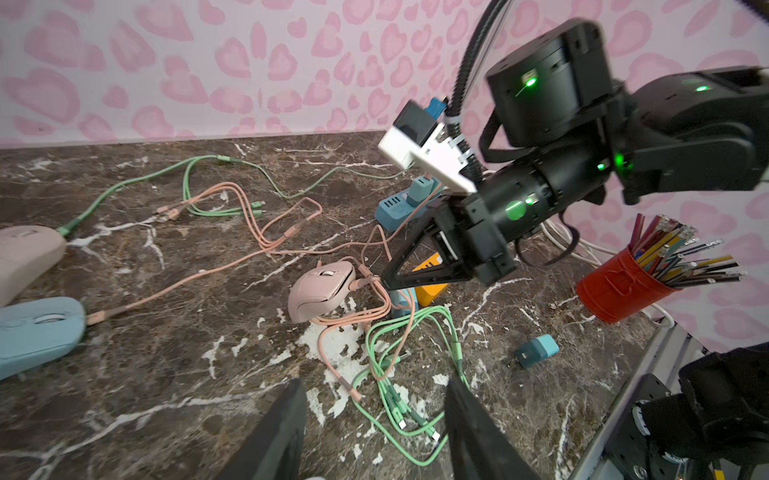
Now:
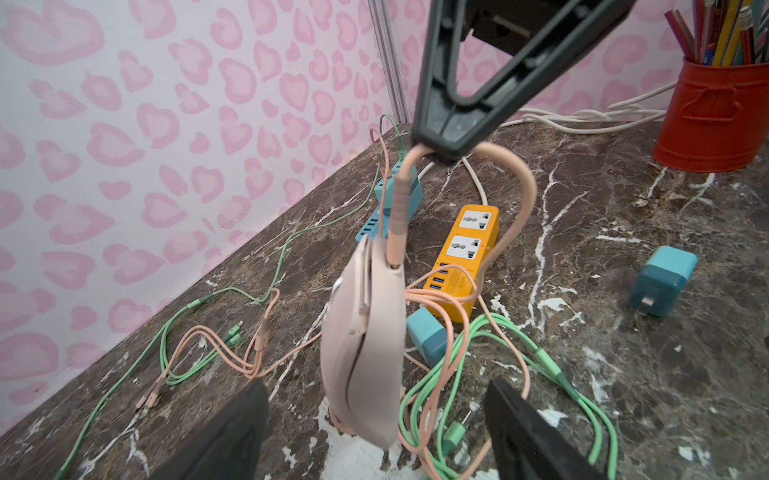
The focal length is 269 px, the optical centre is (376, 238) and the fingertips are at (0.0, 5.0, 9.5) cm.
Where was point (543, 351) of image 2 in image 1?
[459, 344]
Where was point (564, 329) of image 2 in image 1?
[475, 344]
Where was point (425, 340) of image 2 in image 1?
[398, 302]
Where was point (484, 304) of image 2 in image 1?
[440, 303]
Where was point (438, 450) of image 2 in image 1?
[379, 362]
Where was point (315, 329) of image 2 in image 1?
[322, 246]
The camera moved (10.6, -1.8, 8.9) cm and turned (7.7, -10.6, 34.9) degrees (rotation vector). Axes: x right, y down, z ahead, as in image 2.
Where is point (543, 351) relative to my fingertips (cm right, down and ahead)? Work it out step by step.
Same point in image 1: (459, 344)
Lens distortion: small, but non-square pixels can throw off triangulation
Depth by eye ≈ 23.9 cm
Right of the camera ≈ 14.9 cm
Down from the camera ≈ 9.4 cm
Offset = (right, down, depth) - fingertips = (14.9, 9.4, 23.9) - (0.0, 5.0, 9.5) = (14.9, 4.4, 14.4) cm
Would closing now pinch that exact spot? no
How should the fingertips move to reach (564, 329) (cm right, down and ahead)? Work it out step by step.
Same point in image 1: (475, 344)
Lens distortion: small, but non-square pixels can throw off triangulation
Depth by eye ≈ 25.6 cm
Right of the camera ≈ 17.9 cm
Down from the camera ≈ 8.1 cm
Offset = (right, down, depth) - fingertips = (17.9, 8.1, 25.6) - (0.0, 5.0, 9.5) = (17.9, 3.1, 16.1) cm
Would closing now pinch that exact spot? no
